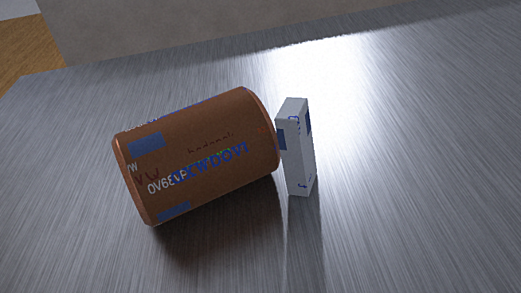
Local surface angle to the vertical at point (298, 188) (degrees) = 0
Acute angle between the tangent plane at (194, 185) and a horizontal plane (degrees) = 87
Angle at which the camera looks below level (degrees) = 37
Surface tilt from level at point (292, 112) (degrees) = 0
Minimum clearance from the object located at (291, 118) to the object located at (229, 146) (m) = 0.005
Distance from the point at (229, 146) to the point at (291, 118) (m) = 0.050
